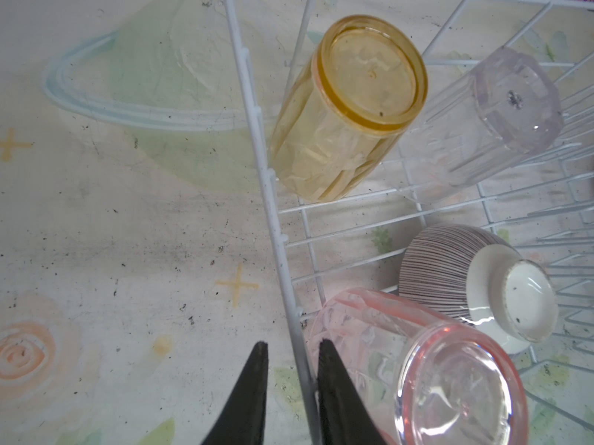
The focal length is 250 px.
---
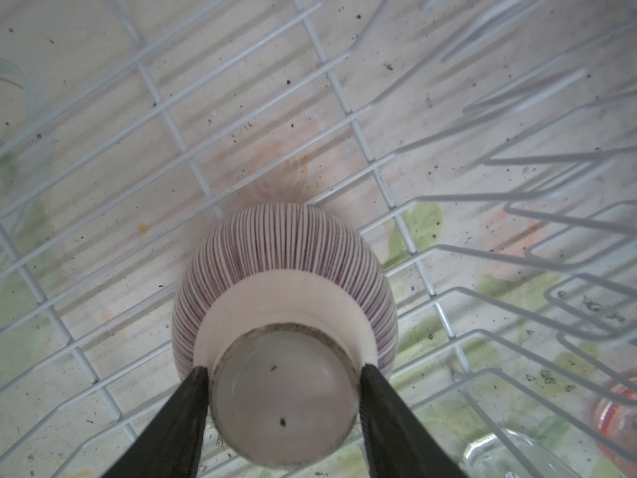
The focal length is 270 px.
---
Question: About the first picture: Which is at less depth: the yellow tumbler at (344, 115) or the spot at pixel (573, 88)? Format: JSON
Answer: {"estimate": "yellow tumbler at (344, 115)"}

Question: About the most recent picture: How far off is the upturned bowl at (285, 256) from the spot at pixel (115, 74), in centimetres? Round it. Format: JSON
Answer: {"estimate_cm": 15}

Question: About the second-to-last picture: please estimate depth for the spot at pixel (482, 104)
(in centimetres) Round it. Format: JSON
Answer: {"estimate_cm": 15}

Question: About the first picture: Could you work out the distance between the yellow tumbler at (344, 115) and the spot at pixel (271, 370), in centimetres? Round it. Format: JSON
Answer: {"estimate_cm": 18}

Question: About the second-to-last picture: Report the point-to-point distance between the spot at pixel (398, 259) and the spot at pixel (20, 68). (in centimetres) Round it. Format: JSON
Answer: {"estimate_cm": 34}

